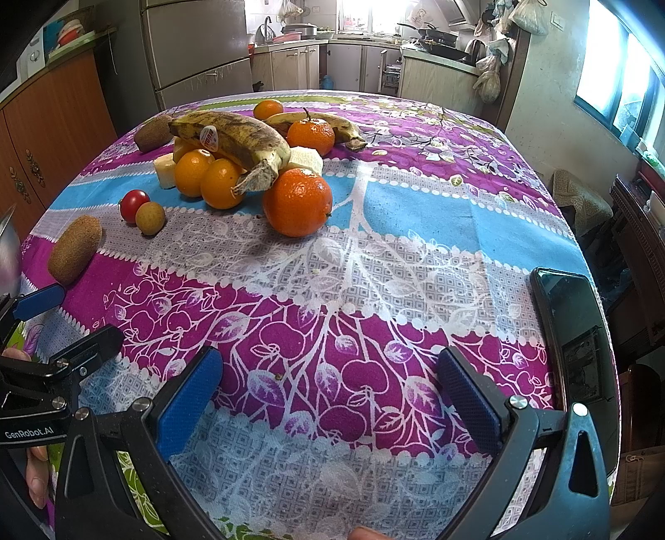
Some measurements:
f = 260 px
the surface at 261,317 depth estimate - 123 millimetres
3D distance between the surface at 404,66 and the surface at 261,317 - 1564 millimetres
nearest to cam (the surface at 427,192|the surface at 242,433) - the surface at 242,433
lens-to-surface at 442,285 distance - 134 millimetres
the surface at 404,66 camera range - 1026 millimetres
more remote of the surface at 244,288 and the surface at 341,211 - the surface at 341,211
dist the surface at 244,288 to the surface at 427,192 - 154 millimetres
